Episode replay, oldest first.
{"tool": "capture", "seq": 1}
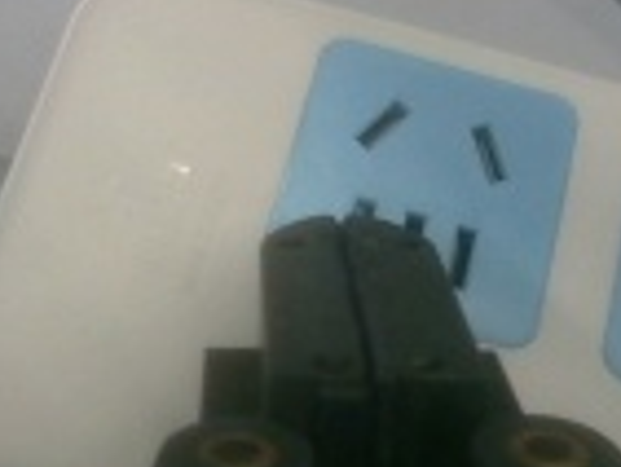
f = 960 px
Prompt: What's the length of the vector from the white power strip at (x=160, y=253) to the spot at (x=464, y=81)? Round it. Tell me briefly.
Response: approx 2 inches

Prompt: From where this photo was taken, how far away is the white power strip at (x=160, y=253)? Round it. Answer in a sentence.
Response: It's 5 inches away.

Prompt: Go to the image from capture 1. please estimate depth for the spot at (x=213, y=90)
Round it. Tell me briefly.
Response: Somewhere near 5 inches.

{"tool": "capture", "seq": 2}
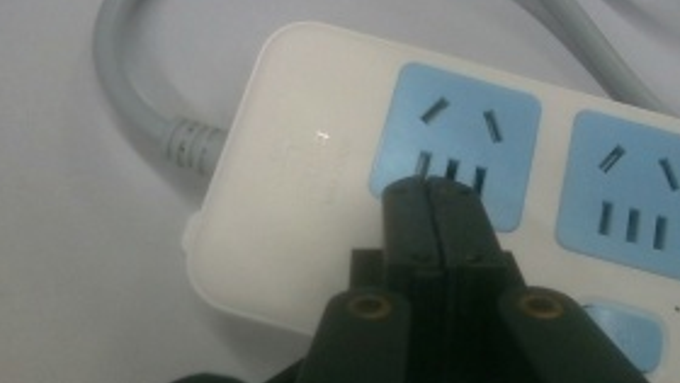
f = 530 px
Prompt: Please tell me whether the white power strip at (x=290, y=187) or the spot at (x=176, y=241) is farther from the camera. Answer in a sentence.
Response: That's the spot at (x=176, y=241).

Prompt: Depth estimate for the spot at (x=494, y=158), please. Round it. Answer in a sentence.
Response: It's about 5 inches away.

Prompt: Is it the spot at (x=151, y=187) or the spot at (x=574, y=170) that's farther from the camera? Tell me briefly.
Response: The spot at (x=151, y=187), by depth.

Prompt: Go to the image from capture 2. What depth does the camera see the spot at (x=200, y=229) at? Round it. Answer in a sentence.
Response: I'd estimate 5 inches.

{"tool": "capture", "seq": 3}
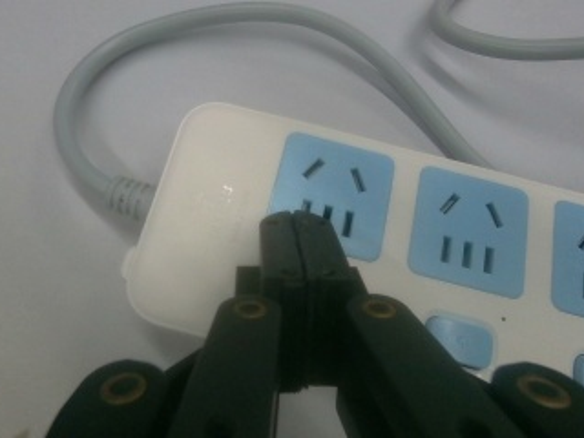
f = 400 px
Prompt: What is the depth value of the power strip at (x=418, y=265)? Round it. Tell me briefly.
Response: 5 inches or so.

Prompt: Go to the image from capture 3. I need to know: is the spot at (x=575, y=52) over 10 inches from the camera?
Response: no

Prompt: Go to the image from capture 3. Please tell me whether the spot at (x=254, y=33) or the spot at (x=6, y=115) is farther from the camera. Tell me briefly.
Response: The spot at (x=254, y=33), I'd say.

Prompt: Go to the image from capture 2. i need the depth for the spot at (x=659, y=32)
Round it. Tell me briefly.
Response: 6 inches from the camera.

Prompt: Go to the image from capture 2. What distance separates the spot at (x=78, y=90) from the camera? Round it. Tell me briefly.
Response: Approximately 6 inches.

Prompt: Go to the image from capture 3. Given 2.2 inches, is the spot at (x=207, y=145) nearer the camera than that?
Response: no

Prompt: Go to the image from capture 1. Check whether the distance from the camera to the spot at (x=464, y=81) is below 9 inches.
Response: yes

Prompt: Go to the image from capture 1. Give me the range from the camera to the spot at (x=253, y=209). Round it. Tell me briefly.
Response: 5 inches, roughly.

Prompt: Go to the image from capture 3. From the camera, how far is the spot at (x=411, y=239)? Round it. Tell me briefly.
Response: Close to 5 inches.

